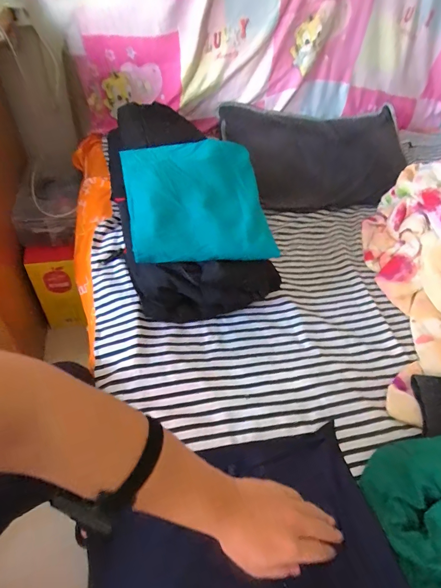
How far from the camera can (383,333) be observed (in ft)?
2.416

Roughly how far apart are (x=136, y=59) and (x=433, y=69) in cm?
96.4

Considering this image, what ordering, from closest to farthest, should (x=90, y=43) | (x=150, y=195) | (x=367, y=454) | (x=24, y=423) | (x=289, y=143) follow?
(x=24, y=423) → (x=367, y=454) → (x=150, y=195) → (x=90, y=43) → (x=289, y=143)

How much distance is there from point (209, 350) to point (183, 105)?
764 mm

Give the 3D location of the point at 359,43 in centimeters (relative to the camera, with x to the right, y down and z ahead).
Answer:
(43.2, -77.6, 107.5)

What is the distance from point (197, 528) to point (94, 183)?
0.777 meters

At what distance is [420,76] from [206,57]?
74.0 cm

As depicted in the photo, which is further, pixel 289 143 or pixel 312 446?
pixel 289 143

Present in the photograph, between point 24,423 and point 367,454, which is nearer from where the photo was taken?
point 24,423

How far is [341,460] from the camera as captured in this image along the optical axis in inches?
21.30

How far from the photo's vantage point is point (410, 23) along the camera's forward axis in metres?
1.032

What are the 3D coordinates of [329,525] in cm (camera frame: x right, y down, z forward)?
(13.9, 29.6, 44.4)

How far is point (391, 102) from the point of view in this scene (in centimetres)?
120.0

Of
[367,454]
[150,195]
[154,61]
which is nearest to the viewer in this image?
[367,454]

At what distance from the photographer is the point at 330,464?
1.747ft

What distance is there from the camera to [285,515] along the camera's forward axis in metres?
0.397

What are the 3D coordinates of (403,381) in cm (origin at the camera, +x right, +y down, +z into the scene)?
(34.4, 16.5, 65.4)

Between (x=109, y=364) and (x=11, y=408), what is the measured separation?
0.324 metres

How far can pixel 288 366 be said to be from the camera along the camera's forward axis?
644mm

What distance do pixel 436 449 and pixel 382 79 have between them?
3.757 feet

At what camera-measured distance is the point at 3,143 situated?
31.18 inches

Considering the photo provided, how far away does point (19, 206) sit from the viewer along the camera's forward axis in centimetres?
88.6

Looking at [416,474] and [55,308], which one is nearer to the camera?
[416,474]
